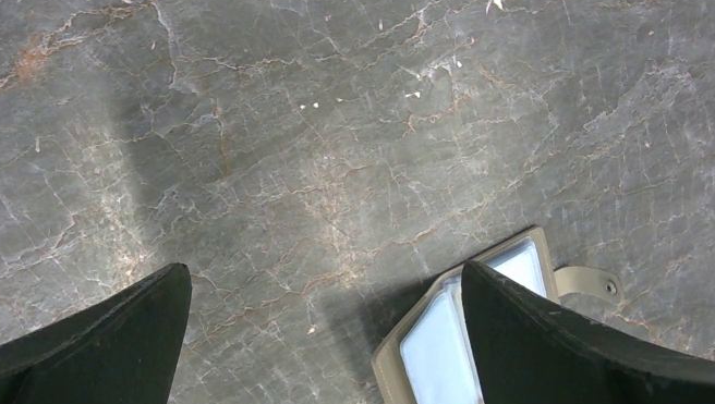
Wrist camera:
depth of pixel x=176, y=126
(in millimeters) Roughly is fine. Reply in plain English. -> Pixel x=176, y=126 sits 231 mm from the camera.
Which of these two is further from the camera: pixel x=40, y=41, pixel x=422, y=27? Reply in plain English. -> Measured from the camera, the farther of pixel x=40, y=41 and pixel x=422, y=27 is pixel x=422, y=27.
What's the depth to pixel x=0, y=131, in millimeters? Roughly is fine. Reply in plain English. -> In this image, the depth of pixel x=0, y=131 is roughly 204 mm.
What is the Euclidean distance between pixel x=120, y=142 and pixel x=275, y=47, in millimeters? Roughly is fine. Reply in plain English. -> Going straight from pixel x=120, y=142 to pixel x=275, y=47 covers 90 mm.
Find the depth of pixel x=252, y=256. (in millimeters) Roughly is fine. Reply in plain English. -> Along the camera's viewing axis, pixel x=252, y=256 is 259 mm out.
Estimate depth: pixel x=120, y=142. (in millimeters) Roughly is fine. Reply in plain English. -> As far as I can tell, pixel x=120, y=142 is 223 mm from the camera.
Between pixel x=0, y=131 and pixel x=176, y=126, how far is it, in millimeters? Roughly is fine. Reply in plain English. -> distance from pixel x=176, y=126 to pixel x=0, y=131 is roughly 77 mm
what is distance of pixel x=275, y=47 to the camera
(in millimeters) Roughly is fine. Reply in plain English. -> The z-distance from the camera to pixel x=275, y=47 is 241 mm.
